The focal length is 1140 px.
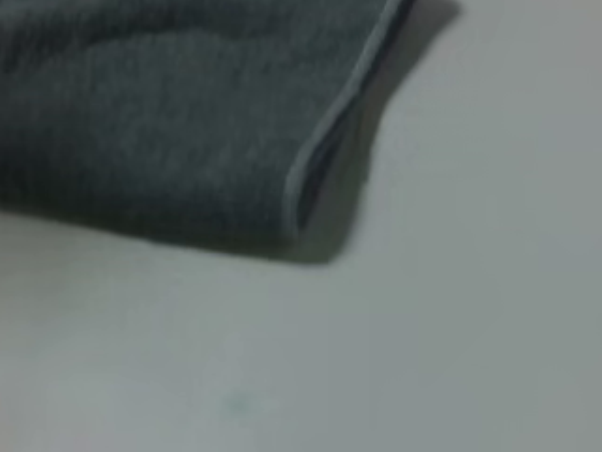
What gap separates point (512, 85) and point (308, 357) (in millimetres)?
153

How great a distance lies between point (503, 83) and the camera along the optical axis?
480 mm

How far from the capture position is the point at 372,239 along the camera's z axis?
43.9 cm

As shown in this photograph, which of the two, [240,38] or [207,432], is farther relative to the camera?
[240,38]

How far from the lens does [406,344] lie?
0.41 meters

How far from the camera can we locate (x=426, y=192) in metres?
0.45

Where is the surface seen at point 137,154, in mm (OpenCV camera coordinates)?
(-64, -28, 451)

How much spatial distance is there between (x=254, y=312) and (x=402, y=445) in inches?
2.97

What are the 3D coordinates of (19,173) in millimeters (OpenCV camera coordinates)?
(-111, -21, 456)

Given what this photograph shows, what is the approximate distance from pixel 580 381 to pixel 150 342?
154 mm

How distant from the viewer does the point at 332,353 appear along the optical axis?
1.346 feet

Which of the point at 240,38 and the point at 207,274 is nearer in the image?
the point at 207,274

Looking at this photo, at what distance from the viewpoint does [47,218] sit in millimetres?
452

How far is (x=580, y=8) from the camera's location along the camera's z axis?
503 mm

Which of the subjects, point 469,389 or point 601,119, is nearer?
point 469,389

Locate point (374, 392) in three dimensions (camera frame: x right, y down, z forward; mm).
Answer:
(26, 59, 400)

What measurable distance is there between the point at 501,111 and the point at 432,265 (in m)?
0.08

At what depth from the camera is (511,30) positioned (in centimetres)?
49.7

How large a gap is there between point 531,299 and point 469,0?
0.507 ft

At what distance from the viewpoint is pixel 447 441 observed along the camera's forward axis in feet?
1.27

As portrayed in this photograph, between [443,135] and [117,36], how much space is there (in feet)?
0.48
